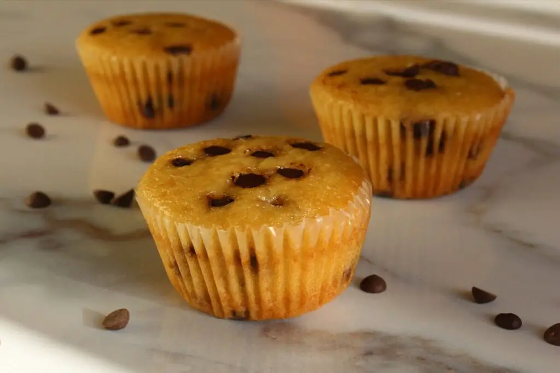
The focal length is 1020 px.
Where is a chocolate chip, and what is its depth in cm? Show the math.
Location: (404, 72)
Opposite edges: (385, 73), (419, 70)
Size in the image = √((419 − 385)² + (73 − 70)²) = 34 px
Real size ≈ 1.3 cm
Distance from the camera = focal length × real size / size in the image = 1020 × 1.3 / 34 = 39.0 cm
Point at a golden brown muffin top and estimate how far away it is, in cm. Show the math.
Location: (251, 181)
Opposite edges: (138, 186), (365, 176)
Size in the image = √((365 − 138)² + (186 − 176)²) = 227 px
Real size ≈ 6.8 cm
Distance from the camera = focal length × real size / size in the image = 1020 × 6.8 / 227 = 30.6 cm
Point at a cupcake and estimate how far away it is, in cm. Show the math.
Location: (257, 223)
Opposite edges: (144, 216), (365, 230)
Size in the image = √((365 − 144)² + (230 − 216)²) = 221 px
Real size ≈ 6.5 cm
Distance from the camera = focal length × real size / size in the image = 1020 × 6.5 / 221 = 30.0 cm
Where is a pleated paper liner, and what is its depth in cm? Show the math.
Location: (262, 261)
Opposite edges: (165, 268), (358, 254)
Size in the image = √((358 − 165)² + (268 − 254)²) = 194 px
Real size ≈ 5.6 cm
Distance from the camera = focal length × real size / size in the image = 1020 × 5.6 / 194 = 29.4 cm
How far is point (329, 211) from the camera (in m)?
0.29
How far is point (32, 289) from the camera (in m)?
0.31
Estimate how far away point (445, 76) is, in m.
0.38
